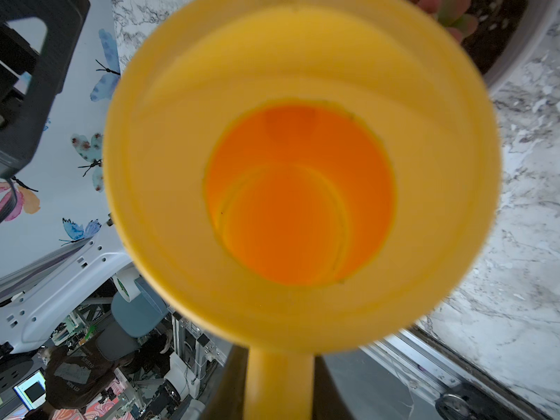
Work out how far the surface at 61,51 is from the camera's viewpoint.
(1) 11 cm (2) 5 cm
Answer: 1
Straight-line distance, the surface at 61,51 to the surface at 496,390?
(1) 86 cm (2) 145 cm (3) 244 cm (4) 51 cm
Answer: 4
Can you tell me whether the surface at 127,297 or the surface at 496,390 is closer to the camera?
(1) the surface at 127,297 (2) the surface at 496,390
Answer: 2
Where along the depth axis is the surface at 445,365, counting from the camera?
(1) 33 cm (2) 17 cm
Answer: 1
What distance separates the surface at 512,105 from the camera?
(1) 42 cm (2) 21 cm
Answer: 2
